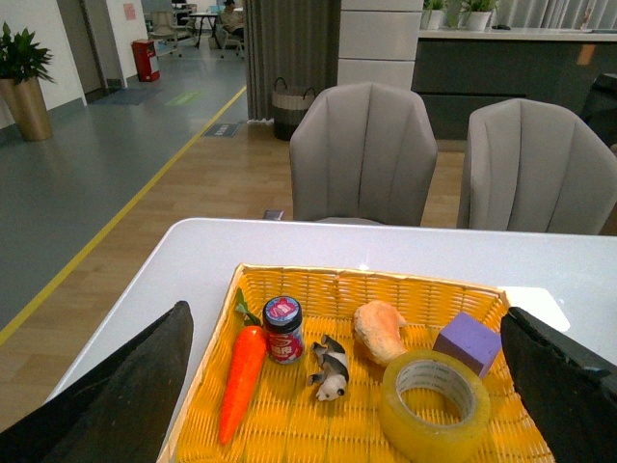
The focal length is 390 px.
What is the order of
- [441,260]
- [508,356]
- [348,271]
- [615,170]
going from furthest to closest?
[615,170] → [441,260] → [348,271] → [508,356]

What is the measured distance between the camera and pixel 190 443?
358 millimetres

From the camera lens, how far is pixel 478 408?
1.258ft

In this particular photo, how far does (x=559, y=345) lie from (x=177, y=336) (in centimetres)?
8.4

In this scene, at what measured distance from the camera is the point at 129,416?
0.072m

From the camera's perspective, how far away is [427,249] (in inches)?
29.55

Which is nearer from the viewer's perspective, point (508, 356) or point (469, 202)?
point (508, 356)

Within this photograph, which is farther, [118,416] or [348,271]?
[348,271]

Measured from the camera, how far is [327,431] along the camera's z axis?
41.2 cm

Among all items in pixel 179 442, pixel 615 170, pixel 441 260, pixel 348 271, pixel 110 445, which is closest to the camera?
pixel 110 445

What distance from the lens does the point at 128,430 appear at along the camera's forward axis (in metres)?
0.072

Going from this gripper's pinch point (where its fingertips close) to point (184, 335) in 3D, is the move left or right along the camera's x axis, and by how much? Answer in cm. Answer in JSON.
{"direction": "left", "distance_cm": 3.9}

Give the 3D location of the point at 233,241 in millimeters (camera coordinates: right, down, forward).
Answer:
(-147, 10, 765)

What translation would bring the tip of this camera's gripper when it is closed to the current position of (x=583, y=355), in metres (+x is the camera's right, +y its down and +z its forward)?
(0.047, 0.003, -0.024)

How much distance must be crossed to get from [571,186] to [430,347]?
73.9 cm

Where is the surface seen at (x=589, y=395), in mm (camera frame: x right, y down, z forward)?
(53, 30, 71)

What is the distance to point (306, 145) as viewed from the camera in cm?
102.2

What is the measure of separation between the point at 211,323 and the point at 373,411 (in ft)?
0.851

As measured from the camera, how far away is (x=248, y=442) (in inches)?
15.70

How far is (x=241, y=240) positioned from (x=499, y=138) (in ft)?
2.273

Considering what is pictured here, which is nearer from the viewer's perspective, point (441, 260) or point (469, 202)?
point (441, 260)

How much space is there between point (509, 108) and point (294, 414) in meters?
0.914

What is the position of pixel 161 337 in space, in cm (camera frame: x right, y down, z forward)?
(-3.2, 2.2, 8.4)

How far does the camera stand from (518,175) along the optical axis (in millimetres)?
984

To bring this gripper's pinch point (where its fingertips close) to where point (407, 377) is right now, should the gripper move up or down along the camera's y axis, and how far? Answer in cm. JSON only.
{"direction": "down", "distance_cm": 13.9}

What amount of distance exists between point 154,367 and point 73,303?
1.841 m

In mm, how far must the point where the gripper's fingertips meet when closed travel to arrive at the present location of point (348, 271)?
444
